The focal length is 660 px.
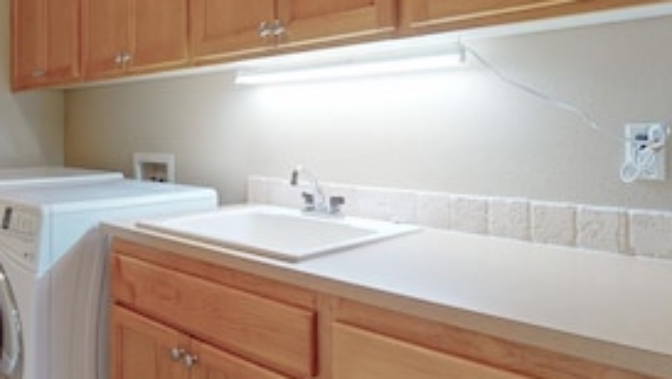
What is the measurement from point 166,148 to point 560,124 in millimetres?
1655

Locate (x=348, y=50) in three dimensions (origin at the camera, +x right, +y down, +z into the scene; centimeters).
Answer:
(2, -35, 175)

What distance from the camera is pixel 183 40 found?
2.03 metres

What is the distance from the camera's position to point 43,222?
1.75m

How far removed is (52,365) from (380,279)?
3.63 feet

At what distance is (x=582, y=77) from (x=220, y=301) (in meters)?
0.95

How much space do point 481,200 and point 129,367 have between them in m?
1.04

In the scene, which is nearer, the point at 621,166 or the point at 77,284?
the point at 621,166

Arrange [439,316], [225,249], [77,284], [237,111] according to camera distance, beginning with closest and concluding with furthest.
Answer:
[439,316]
[225,249]
[77,284]
[237,111]

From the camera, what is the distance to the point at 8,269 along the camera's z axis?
1858 millimetres

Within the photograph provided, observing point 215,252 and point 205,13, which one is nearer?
point 215,252

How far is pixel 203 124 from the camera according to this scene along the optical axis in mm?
2555

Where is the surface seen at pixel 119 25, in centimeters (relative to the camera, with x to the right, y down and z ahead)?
(-78, -58, 232)

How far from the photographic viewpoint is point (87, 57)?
2506 millimetres

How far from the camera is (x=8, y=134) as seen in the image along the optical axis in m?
3.17

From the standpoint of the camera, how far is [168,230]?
165 cm

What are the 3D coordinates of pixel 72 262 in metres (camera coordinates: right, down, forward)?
(-0.77, 0.21, 1.83)

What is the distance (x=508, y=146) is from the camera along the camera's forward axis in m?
1.71

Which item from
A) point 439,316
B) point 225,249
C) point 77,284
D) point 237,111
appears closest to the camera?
point 439,316

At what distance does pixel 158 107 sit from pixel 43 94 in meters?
0.95

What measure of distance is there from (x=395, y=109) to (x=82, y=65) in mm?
1341

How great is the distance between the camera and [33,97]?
3273mm

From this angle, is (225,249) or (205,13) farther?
(205,13)
